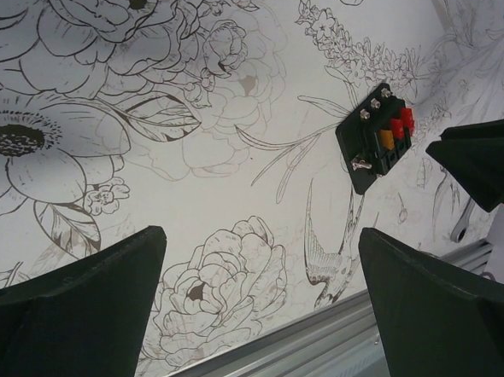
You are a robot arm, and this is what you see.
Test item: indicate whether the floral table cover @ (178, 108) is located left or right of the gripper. left
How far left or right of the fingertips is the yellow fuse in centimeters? 11.1 cm to the right
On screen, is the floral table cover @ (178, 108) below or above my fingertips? above
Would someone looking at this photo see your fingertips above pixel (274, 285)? yes
